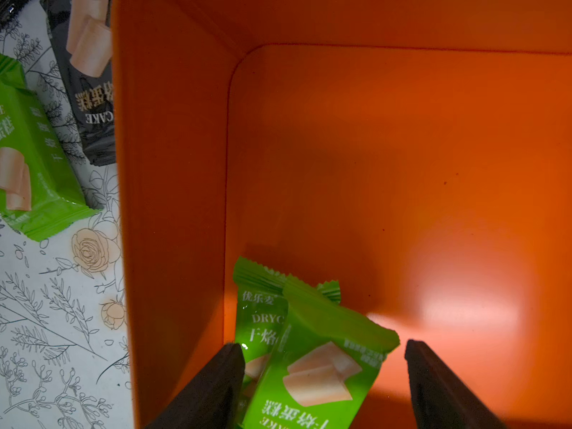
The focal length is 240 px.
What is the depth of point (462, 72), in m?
0.10
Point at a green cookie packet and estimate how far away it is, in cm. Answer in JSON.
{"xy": [331, 350], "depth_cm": 9.1}
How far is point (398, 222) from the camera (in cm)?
11.3
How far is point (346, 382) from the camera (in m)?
0.09
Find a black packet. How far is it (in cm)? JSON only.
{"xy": [85, 73], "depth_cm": 11.2}
